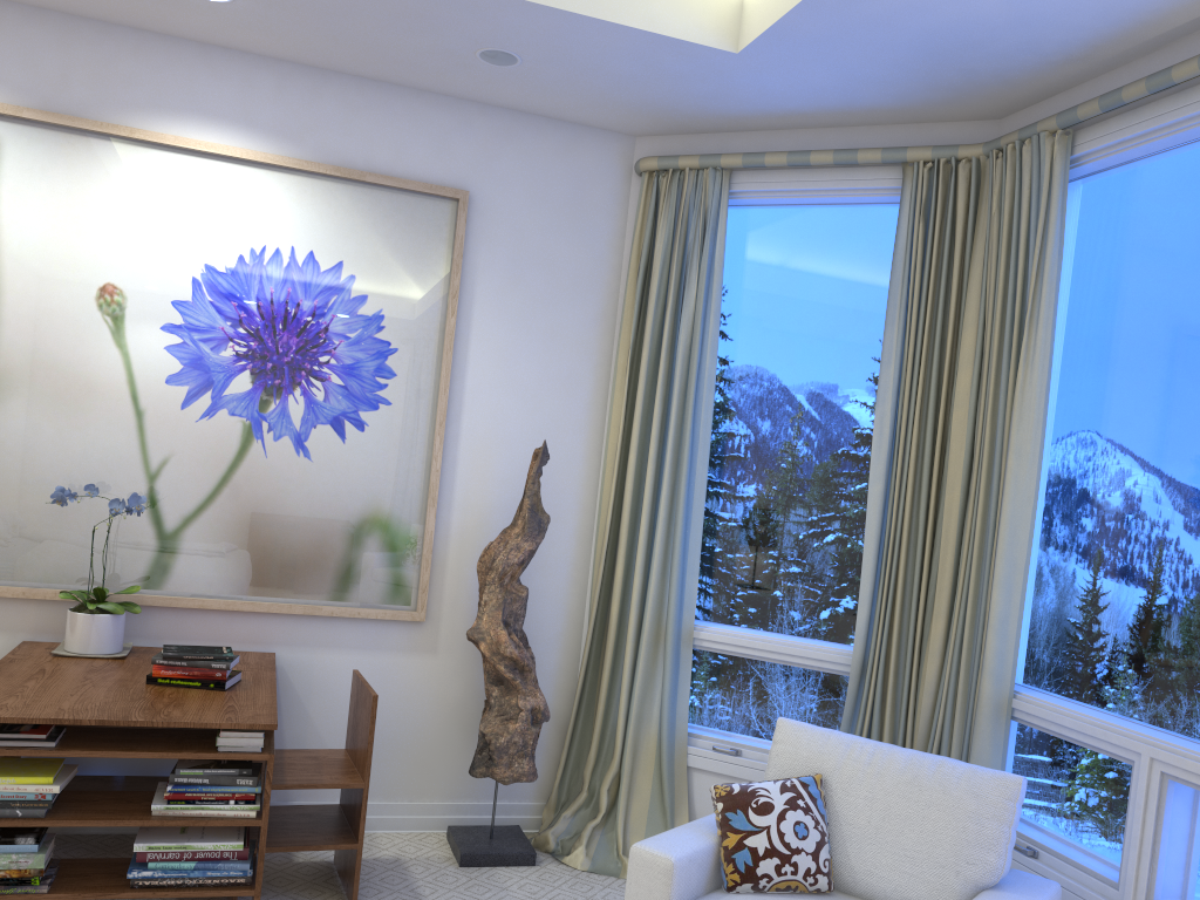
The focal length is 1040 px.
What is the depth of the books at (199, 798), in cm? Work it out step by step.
Edges: (153, 797), (260, 808)
True span ≈ 26.9 cm
Span in pixels = sqrt((260 - 153)^2 + (808 - 797)^2) = 108 px
Depth = focal length * true span / span in pixels = 1040 * 26.9 / 108 = 259.0 cm
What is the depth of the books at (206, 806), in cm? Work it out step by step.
Edges: (151, 802), (260, 808)
True span ≈ 27.4 cm
Span in pixels = sqrt((260 - 151)^2 + (808 - 802)^2) = 109 px
Depth = focal length * true span / span in pixels = 1040 * 27.4 / 109 = 261.4 cm
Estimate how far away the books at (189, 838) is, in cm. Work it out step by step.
Edges: (135, 838), (245, 838)
True span ≈ 27.6 cm
Span in pixels = 245 - 135 = 110 px
Depth = focal length * true span / span in pixels = 1040 * 27.6 / 110 = 260.9 cm
